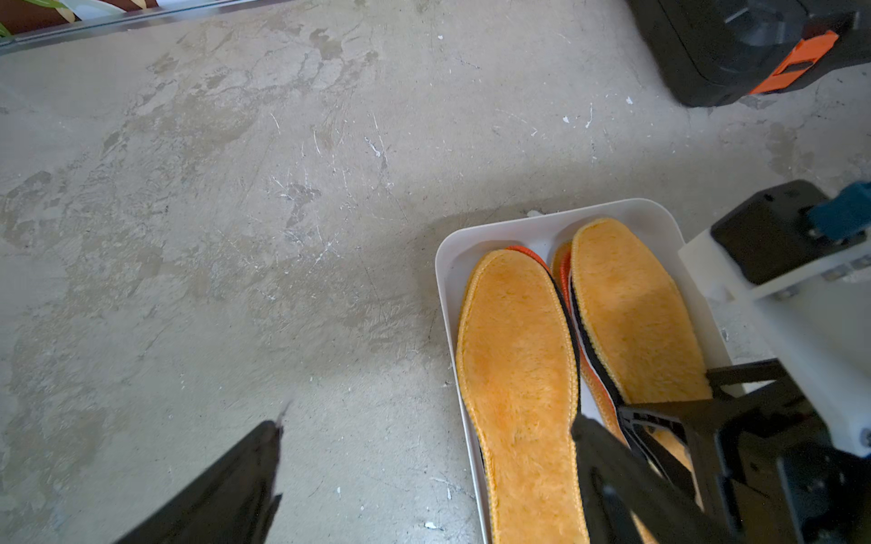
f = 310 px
lateral correction for the fuzzy orange insole at pixel x=515, y=352: Right.
fingertip plane to the fuzzy orange insole at pixel x=515, y=352: 9.9 cm.
